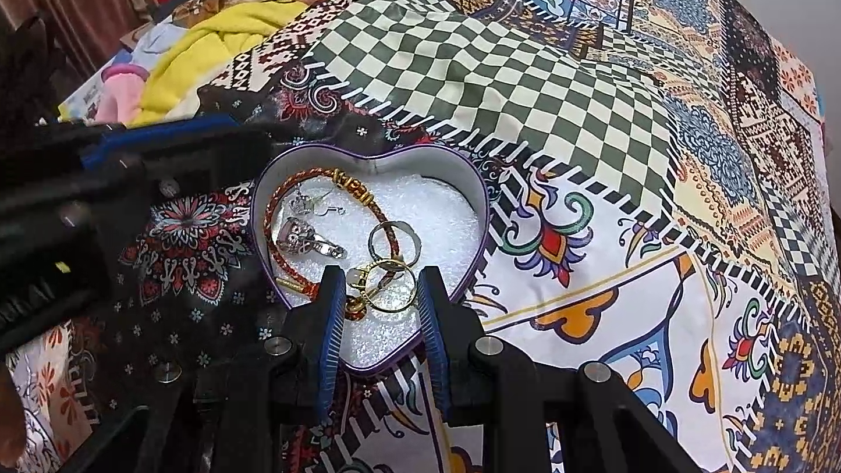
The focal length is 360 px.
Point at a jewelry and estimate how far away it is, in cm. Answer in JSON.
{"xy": [298, 237], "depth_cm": 14.8}
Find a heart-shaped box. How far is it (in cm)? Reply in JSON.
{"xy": [431, 160], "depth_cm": 15.9}
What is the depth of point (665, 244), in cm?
13.0
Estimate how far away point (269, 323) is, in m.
0.152
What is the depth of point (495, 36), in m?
0.235
